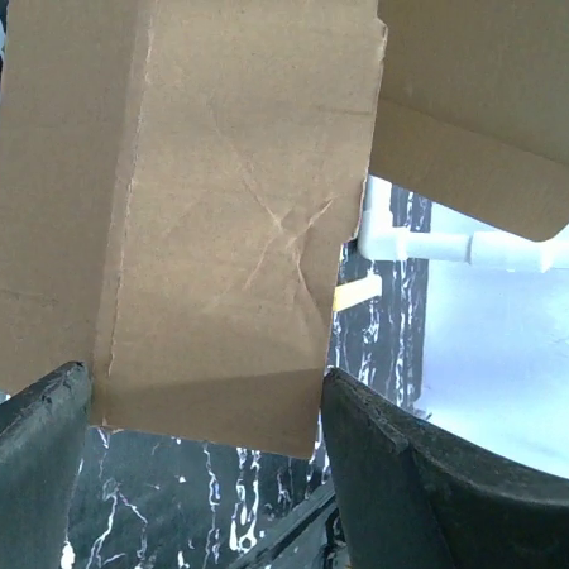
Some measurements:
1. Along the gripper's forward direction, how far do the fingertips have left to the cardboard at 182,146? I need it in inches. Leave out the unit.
1.6
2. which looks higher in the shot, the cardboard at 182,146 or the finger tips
The cardboard at 182,146.
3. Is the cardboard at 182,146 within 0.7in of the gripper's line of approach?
No.
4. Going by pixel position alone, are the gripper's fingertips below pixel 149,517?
No.
